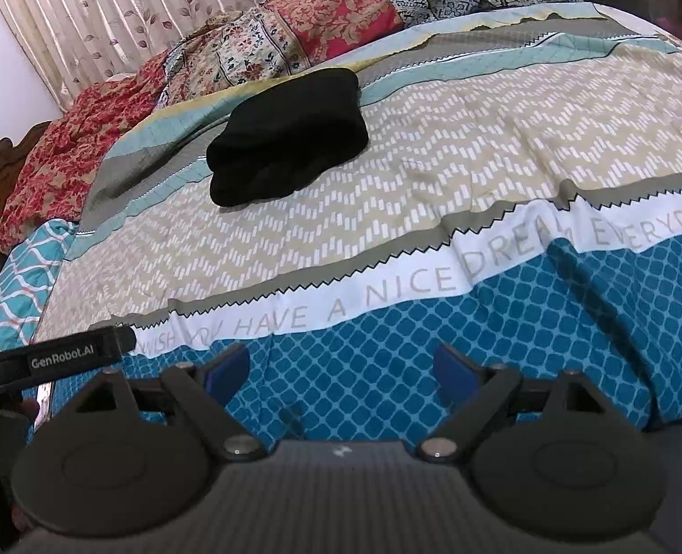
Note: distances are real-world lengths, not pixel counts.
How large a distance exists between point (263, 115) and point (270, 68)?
0.33m

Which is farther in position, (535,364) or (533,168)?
(533,168)

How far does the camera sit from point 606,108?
8.47 inches

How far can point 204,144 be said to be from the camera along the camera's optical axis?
574mm

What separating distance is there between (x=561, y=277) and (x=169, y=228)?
45.0 centimetres

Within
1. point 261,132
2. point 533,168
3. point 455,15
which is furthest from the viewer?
point 455,15

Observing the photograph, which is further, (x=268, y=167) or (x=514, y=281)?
(x=268, y=167)

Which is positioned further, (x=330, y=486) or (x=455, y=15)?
(x=455, y=15)

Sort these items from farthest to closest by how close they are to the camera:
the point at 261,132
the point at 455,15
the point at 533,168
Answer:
the point at 455,15, the point at 261,132, the point at 533,168

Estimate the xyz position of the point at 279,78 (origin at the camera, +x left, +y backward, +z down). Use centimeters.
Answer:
(12.0, -56.1, -38.6)

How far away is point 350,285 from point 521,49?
439mm

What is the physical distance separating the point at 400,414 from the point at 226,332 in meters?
0.15

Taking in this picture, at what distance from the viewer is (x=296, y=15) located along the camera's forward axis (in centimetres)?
52.1

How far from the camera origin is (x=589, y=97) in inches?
9.24

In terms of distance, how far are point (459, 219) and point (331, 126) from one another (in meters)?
0.18

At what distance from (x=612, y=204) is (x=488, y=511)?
0.722 ft

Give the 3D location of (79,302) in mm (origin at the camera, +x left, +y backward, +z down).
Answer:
(450, -443, 48)

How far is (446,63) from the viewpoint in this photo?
38.8cm

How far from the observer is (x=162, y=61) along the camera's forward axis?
29.95 inches

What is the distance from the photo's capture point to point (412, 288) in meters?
0.20

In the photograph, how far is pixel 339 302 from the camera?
22.8cm

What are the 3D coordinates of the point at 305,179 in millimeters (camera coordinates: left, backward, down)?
(38, -346, -105)

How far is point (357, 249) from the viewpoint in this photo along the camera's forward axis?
253 mm
